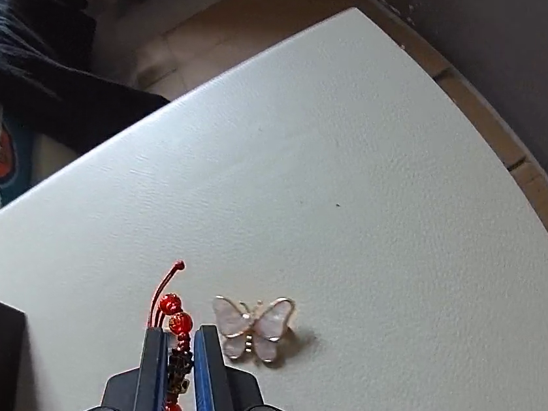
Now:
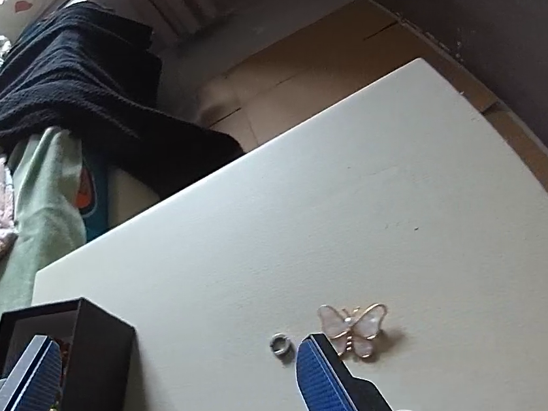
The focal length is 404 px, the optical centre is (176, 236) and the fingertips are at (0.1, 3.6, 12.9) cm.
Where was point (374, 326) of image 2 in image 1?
[279, 325]
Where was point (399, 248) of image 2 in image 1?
[309, 228]
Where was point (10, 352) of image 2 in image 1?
out of view
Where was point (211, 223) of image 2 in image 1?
[99, 196]
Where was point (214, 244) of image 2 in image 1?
[101, 220]
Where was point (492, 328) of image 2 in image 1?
[424, 331]
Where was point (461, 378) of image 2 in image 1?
[383, 389]
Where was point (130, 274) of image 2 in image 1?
[20, 255]
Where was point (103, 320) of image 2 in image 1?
out of view
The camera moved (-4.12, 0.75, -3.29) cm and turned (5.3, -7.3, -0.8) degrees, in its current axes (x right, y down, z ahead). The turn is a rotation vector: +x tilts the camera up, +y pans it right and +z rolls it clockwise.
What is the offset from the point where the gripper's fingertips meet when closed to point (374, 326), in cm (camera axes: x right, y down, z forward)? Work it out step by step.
Same point in image 1: (279, 325)
Lens distortion: too large to triangulate
Estimated depth ~ 19.8 cm
Right of the camera ~ 10.8 cm
Down from the camera ~ 4.9 cm
Offset = (right, down, depth) - fingertips = (10.8, 4.9, 19.8) - (0.1, 3.6, 12.9) = (10.7, 1.3, 6.9) cm
Is that point where the fingertips would close? no
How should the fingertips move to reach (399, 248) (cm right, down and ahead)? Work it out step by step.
Same point in image 1: (309, 228)
Lens distortion: too large to triangulate
Estimated depth ~ 21.1 cm
Right of the camera ~ 13.1 cm
Down from the camera ~ 0.7 cm
Offset = (right, down, depth) - fingertips = (13.1, 0.7, 21.1) - (0.1, 3.6, 12.9) = (13.0, -2.9, 8.2) cm
Is that point where the fingertips would close? no
